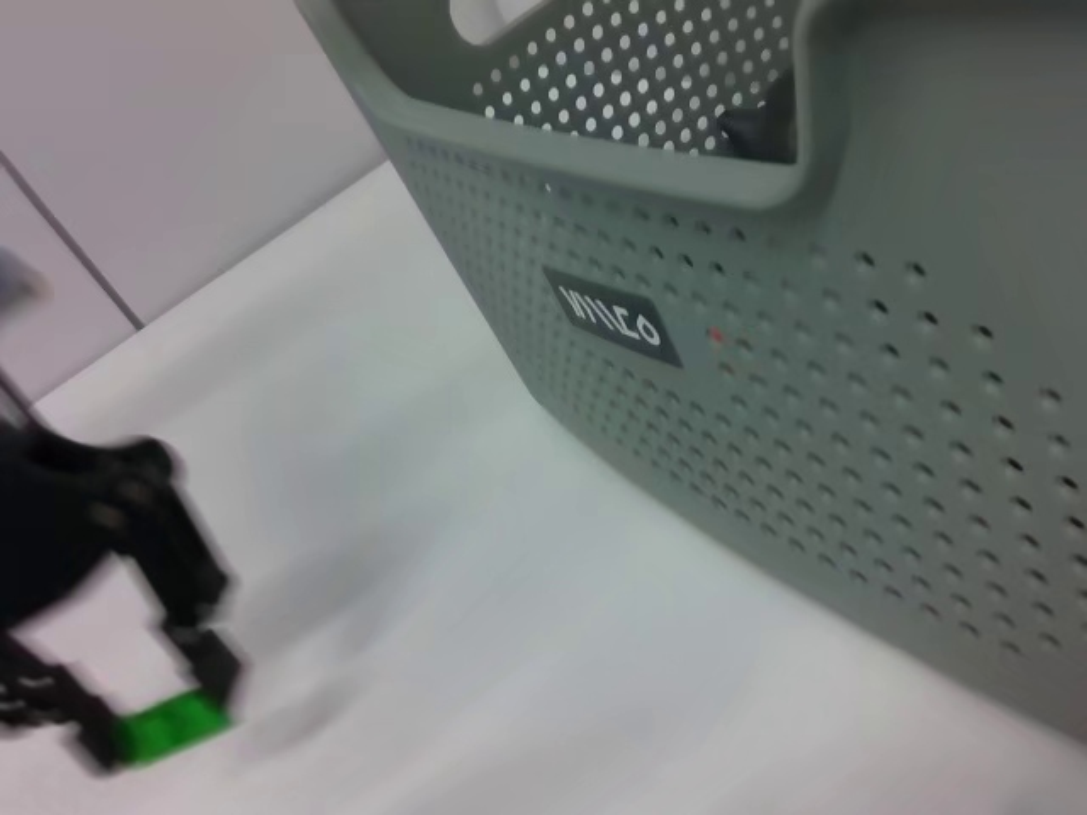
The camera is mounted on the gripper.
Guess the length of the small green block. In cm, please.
3.2
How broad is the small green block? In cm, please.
1.5
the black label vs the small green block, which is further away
small green block
